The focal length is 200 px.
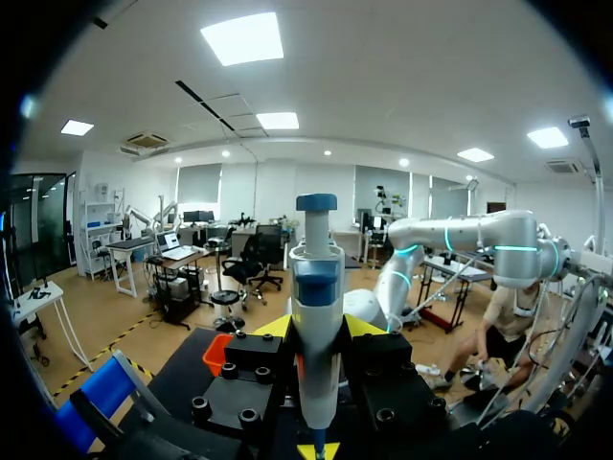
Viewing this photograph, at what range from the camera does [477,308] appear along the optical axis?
7.634 ft

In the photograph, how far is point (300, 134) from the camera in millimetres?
3393

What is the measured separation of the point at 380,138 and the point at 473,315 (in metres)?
3.323

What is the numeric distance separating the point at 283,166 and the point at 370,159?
2.199m

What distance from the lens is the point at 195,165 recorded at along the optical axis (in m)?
4.928

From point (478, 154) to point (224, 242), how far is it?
4.599 m

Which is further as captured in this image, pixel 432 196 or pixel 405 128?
pixel 432 196

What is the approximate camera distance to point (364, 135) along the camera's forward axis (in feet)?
10.595

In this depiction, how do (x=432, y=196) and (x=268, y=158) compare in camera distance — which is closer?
(x=268, y=158)

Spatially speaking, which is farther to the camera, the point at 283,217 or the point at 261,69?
the point at 283,217

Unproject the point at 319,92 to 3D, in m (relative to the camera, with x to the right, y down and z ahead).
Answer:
(0.027, -1.703, 1.899)

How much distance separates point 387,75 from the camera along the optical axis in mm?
1394

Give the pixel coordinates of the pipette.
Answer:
[315,279]

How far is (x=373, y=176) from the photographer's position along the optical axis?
525.9 centimetres

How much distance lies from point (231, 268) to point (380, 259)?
370.1 centimetres

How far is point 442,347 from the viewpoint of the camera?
63.16 inches

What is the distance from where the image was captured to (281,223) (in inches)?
160.88

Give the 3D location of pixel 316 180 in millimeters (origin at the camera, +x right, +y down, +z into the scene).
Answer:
(-12, -1541, 5129)
